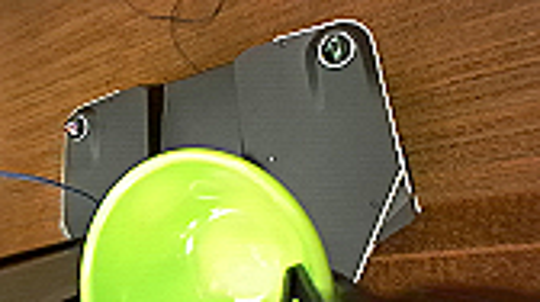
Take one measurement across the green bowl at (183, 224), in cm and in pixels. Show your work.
Physical span ≈ 10.5 cm
Opposite edges: (91, 224), (313, 224)
Span in pixels = 313 - 91 = 222 px
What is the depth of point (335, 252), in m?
0.388
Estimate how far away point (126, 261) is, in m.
0.144
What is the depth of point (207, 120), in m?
0.555
